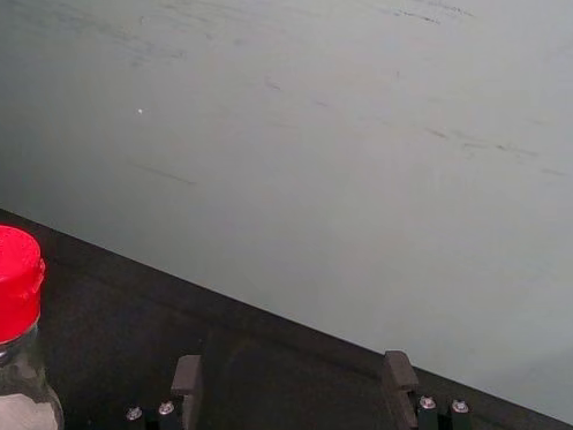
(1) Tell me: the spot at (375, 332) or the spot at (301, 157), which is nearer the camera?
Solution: the spot at (301, 157)
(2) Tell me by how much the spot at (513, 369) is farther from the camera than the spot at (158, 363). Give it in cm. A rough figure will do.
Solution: roughly 40 cm
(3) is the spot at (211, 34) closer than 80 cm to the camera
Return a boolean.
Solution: true
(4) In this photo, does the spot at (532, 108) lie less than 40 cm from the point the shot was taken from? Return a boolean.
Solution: false
